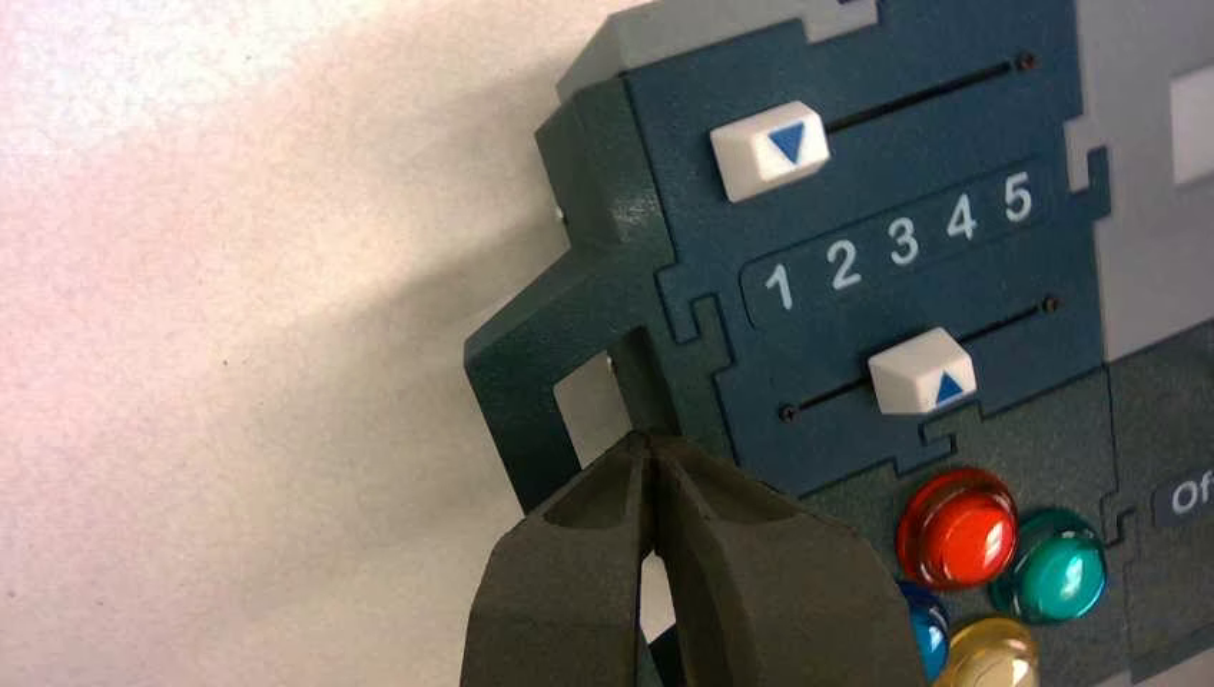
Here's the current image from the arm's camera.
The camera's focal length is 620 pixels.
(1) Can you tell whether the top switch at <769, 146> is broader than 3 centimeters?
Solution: no
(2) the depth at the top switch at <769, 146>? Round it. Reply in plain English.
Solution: From the lens, the top switch at <769, 146> is about 11 centimeters away.
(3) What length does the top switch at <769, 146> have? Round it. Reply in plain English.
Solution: The estimate for the length of the top switch at <769, 146> is 2 centimeters.
